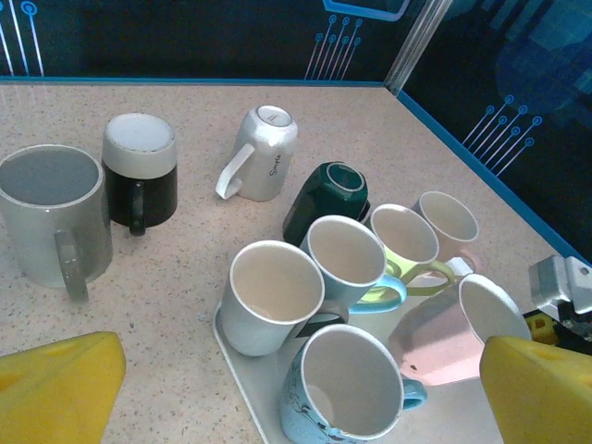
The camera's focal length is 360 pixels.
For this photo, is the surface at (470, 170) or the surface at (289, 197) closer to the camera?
The surface at (470, 170) and the surface at (289, 197) differ in depth, and the closer of them is the surface at (289, 197).

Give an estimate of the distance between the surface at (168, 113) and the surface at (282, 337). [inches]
Between the surface at (168, 113) and the surface at (282, 337), the distance is 16.6 inches.

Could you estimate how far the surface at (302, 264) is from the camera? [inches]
The surface at (302, 264) lies at roughly 12.8 inches from the camera.

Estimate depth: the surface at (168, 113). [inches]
The depth of the surface at (168, 113) is 22.3 inches.

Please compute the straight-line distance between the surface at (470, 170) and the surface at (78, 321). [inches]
The Euclidean distance from the surface at (470, 170) to the surface at (78, 321) measures 29.2 inches.

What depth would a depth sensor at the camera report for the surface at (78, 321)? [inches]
The estimated depth of the surface at (78, 321) from the camera is 12.8 inches.

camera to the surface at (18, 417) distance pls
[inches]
In this image, the depth of the surface at (18, 417) is roughly 2.4 inches.

